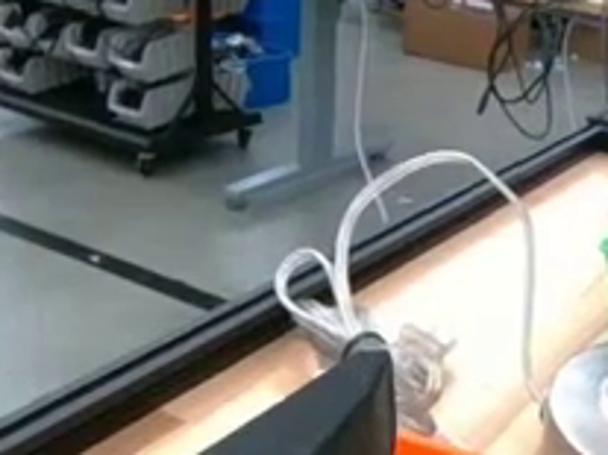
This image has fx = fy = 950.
Q1. For this photo, is the spot at (248, 236) or the spot at (204, 133) closer to the camera?
A1. The spot at (248, 236).

Q2. distance camera the spot at (10, 356)
(Unit: centimetres)
A2. Approximately 193 cm.

Q3. Assess if the spot at (512, 22) is at a larger distance from the camera than the spot at (57, 344).
A3. Yes.

Q4. The spot at (86, 280) and the spot at (154, 174): which is further from the camera?
A4. The spot at (154, 174).

